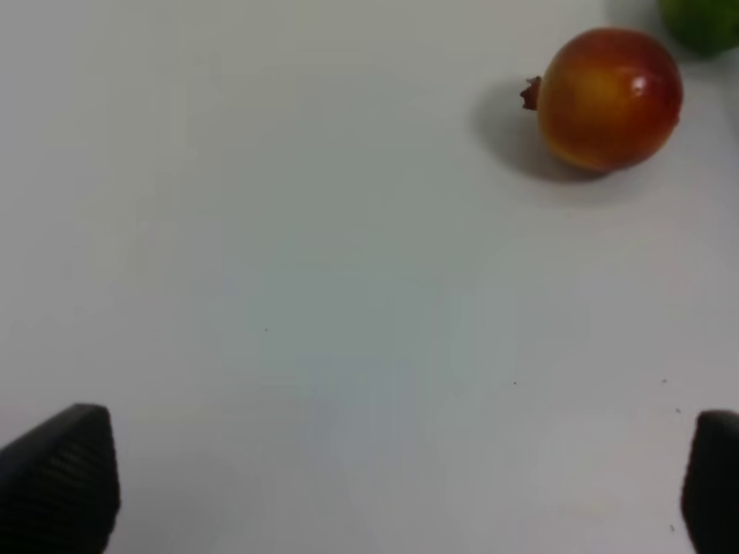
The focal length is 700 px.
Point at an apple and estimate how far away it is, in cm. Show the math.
Pixel: (609, 83)
Edge pixels: (572, 40), (644, 159)
Apparent size = √((644 − 572)² + (159 − 40)²) = 139 px
True size ≈ 8.0 cm
Distance = focal length × true size ÷ apparent size = 700 × 8.0 ÷ 139 = 40.3 cm
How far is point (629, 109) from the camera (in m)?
0.389
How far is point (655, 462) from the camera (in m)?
0.348
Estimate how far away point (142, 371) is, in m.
0.388
